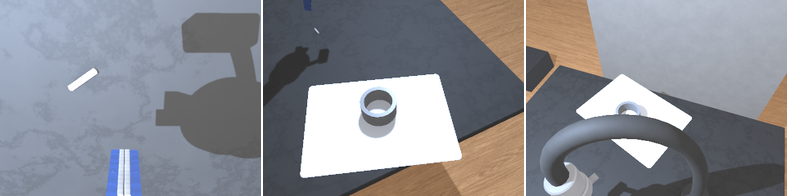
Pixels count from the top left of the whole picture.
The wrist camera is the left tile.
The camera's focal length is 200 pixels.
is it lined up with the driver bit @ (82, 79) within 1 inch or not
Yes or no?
no

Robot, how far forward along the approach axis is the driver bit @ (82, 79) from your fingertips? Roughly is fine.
That'd be 10 centimeters.

